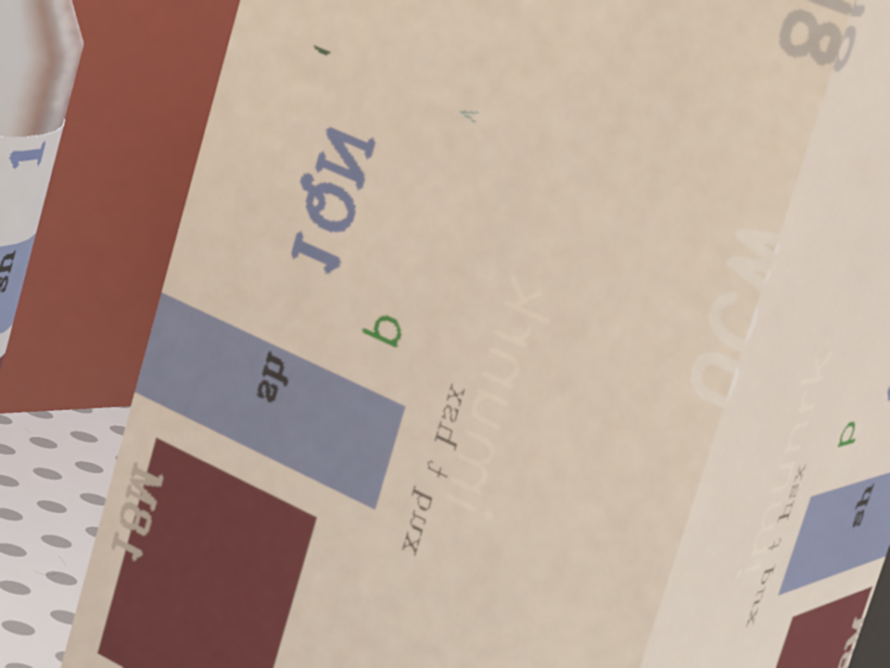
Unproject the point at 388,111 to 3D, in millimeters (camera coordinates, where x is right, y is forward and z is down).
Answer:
(-6, 351, -25)

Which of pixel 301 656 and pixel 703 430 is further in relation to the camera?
pixel 301 656

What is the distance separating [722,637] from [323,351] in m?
0.06

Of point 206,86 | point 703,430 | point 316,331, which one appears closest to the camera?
point 703,430

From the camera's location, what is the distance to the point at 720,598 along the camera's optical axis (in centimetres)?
35.3

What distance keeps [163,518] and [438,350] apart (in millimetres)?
45

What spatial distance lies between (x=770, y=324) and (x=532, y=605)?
4.2cm

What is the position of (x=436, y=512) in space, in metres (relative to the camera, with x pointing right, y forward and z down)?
(-0.001, 0.352, 0.020)

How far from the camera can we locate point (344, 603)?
1.181ft

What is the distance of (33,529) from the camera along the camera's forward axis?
529 millimetres

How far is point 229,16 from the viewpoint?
58.6cm

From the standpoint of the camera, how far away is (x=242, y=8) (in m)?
0.36

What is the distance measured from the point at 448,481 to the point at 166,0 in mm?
240

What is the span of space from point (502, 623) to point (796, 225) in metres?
0.06

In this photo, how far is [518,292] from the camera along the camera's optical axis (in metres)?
0.34

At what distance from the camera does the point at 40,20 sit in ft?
1.53

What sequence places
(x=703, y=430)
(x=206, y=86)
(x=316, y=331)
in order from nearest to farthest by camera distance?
(x=703, y=430) < (x=316, y=331) < (x=206, y=86)

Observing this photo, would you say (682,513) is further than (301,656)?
No

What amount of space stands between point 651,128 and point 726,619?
2.38 inches

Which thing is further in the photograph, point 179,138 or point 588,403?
point 179,138

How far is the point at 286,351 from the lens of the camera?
0.36 m

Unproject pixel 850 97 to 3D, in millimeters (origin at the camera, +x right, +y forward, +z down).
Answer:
(43, 329, -25)

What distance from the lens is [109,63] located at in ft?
1.86
